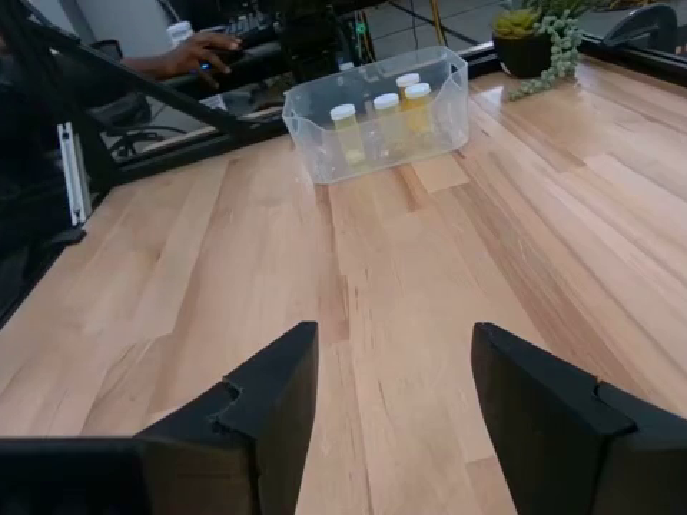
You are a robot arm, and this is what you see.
The surface at (337, 356) to the surface at (211, 415), how far? Tell me briefly.
Approximately 241 millimeters.

What's the range from the camera to the surface at (239, 42)? Tell me briefly.
1029 millimeters or so.

Give the depth of the surface at (132, 231) relative to the camera. Tell me briefly.
Its depth is about 569 millimeters.

